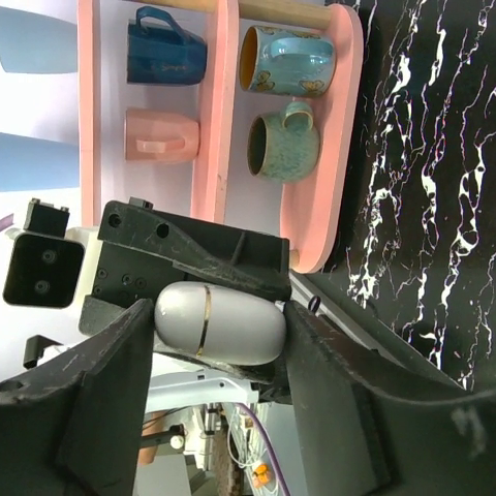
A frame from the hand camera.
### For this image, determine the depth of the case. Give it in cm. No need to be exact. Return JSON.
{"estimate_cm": 13}

